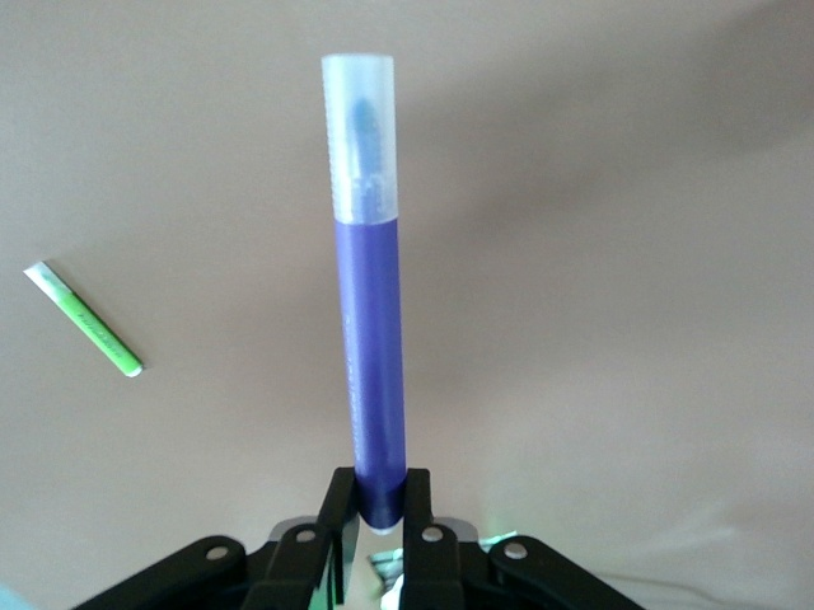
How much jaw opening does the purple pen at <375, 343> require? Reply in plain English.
The purple pen at <375, 343> is approximately 1.5cm in width.
